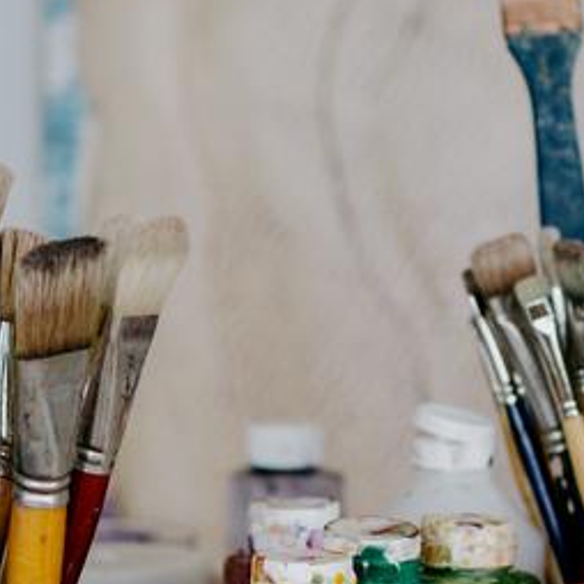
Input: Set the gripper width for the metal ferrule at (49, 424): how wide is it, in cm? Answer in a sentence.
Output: A grasp on the metal ferrule at (49, 424) requires a jaw opening of about 2 centimeters.
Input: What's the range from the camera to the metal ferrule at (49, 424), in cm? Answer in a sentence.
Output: The camera sees the metal ferrule at (49, 424) at a depth of 102 centimeters.
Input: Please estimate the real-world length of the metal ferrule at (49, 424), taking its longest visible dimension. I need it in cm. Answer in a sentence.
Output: The length of the metal ferrule at (49, 424) is about 6 centimeters.
